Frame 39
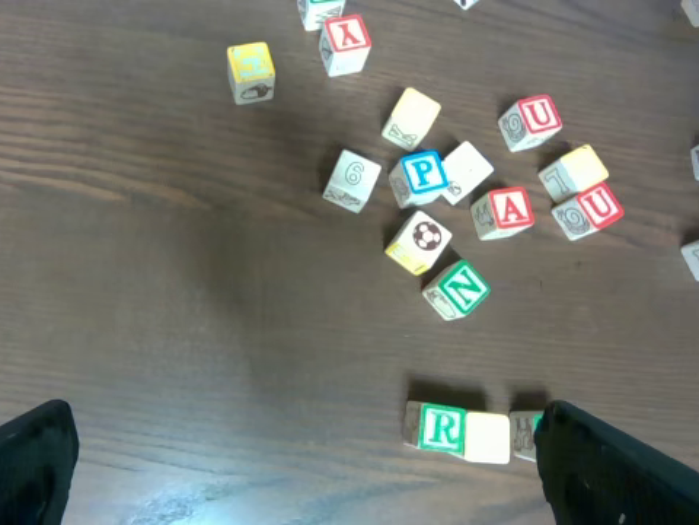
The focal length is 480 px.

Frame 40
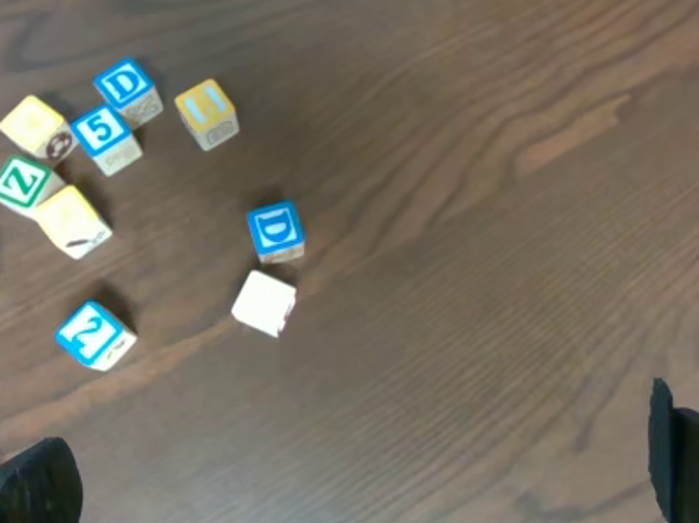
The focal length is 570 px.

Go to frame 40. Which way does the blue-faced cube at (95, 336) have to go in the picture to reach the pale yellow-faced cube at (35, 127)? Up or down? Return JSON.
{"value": "up"}
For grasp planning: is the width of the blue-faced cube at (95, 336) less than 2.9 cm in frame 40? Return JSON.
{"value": false}
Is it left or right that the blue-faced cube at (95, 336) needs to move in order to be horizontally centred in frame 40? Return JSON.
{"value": "right"}
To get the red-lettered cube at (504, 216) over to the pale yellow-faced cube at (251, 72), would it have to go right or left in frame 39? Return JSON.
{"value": "left"}
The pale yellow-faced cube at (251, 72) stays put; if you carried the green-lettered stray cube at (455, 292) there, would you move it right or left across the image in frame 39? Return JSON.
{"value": "left"}
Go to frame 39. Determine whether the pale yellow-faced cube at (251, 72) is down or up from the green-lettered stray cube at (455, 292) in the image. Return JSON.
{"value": "up"}
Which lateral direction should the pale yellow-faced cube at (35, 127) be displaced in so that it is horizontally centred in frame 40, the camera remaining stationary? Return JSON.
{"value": "right"}
